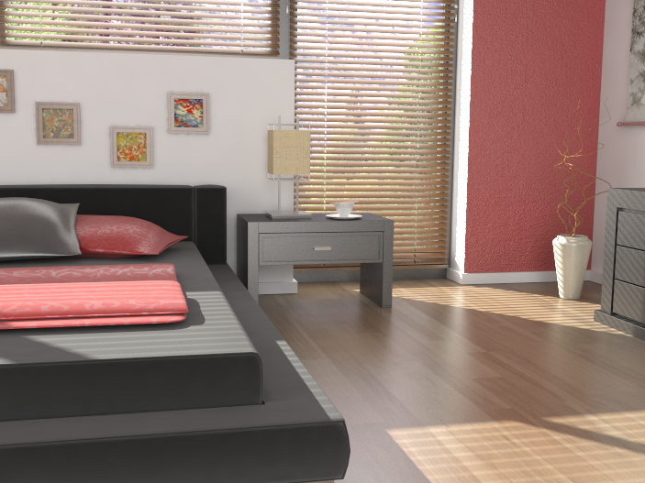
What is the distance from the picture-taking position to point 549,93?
4561 millimetres

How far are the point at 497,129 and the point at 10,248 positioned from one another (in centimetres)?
266

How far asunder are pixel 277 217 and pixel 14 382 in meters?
2.20

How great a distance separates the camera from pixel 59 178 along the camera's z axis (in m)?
3.93

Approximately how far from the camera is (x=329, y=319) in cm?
365

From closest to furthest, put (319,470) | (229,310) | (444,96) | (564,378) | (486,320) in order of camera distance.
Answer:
(319,470)
(229,310)
(564,378)
(486,320)
(444,96)

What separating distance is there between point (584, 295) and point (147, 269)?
249 centimetres

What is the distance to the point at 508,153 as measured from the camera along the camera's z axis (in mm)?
4551

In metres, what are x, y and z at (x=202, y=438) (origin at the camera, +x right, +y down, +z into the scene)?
(-0.25, 0.42, 1.73)

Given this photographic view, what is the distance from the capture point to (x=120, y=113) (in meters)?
3.96

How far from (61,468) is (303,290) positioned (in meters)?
2.71

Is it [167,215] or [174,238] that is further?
[167,215]

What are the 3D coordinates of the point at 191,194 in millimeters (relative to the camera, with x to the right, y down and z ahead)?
(-627, -224, 3899)

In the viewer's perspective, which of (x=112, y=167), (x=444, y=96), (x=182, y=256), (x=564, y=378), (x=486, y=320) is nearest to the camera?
(x=564, y=378)

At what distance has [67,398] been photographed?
1.80 m

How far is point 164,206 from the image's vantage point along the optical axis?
3.88m

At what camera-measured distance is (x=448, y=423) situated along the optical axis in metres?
2.32

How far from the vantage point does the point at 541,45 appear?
4.52 meters

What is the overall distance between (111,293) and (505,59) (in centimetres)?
293

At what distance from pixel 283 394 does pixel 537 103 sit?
3.11m

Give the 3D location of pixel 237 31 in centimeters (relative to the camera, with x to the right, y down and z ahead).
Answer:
(-45, -111, 430)

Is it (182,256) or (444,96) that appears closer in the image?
(182,256)

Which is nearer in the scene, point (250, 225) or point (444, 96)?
point (250, 225)
